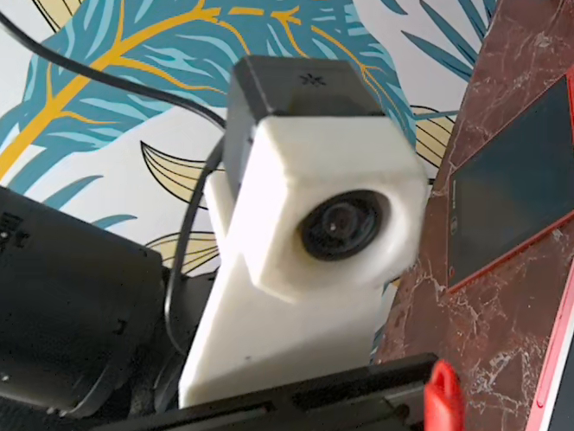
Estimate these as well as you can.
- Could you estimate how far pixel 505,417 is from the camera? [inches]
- 18.7 inches
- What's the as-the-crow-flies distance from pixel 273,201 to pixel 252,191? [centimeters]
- 0.8 centimeters
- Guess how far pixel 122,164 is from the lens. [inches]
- 28.3 inches
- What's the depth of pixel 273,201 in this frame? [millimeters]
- 113 millimeters
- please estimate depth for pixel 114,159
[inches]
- 28.2 inches
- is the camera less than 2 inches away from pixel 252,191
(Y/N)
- N
